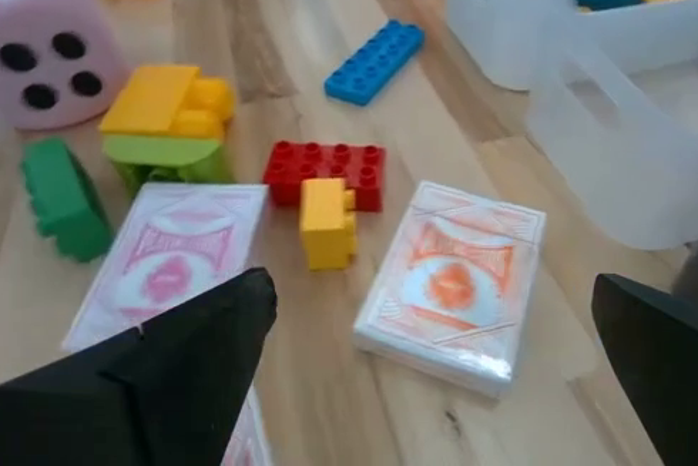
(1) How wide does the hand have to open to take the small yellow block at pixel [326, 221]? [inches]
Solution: 1.0
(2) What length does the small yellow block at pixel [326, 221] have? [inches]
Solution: 1.7
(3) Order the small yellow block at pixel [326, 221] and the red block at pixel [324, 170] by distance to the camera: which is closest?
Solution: small yellow block
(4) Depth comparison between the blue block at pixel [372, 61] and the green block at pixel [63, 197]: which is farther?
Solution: blue block
